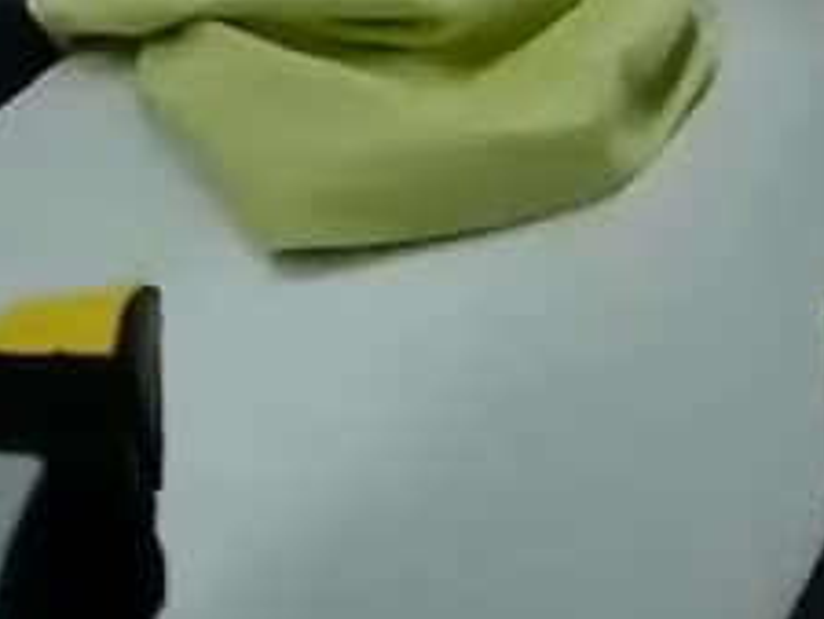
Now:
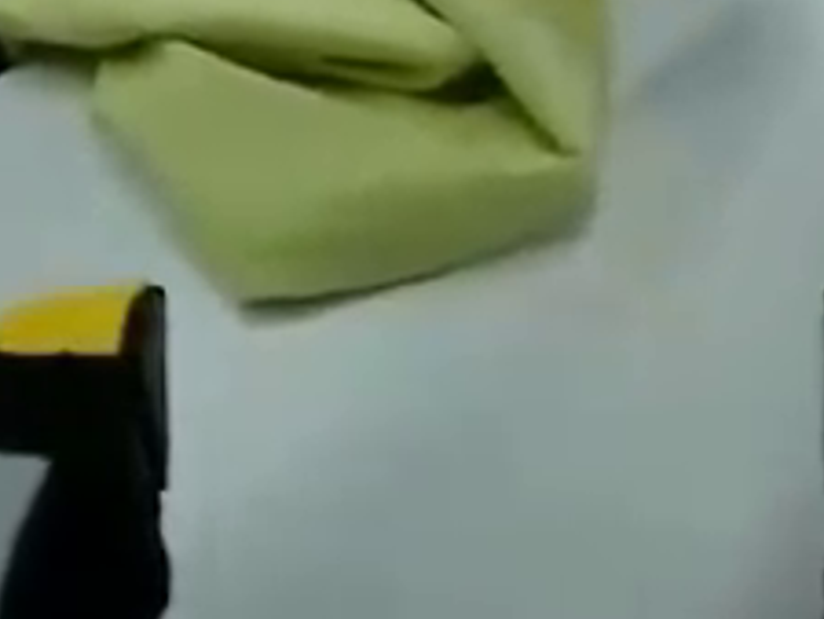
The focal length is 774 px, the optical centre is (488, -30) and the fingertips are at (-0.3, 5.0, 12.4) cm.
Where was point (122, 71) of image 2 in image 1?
[163, 54]
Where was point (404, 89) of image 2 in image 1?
[437, 51]
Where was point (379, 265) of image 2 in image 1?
[418, 221]
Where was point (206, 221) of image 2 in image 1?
[248, 188]
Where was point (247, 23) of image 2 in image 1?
[280, 0]
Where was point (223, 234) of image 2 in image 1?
[265, 199]
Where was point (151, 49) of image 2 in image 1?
[189, 31]
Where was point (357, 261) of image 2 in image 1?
[396, 218]
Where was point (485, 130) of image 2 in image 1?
[518, 88]
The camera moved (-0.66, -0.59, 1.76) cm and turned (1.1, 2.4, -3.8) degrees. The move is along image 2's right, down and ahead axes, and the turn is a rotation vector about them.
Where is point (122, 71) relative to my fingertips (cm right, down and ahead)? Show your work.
Same point in image 1: (163, 54)
Lens distortion: too large to triangulate
Depth ≈ 22.9 cm
Right of the camera ≈ -11.8 cm
Down from the camera ≈ 3.3 cm
Offset = (right, down, depth) - fingertips = (-11.8, 3.3, 22.9) - (-0.3, 5.0, 12.4) = (-11.5, -1.7, 10.5) cm
Between the fingers? no
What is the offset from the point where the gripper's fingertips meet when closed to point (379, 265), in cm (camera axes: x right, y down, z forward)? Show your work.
Same point in image 1: (418, 221)
Lens distortion: too large to triangulate
Depth ≈ 20.5 cm
Right of the camera ≈ -3.1 cm
Down from the camera ≈ 8.3 cm
Offset = (right, down, depth) - fingertips = (-3.1, 8.3, 20.5) - (-0.3, 5.0, 12.4) = (-2.8, 3.3, 8.1) cm
Between the fingers? no
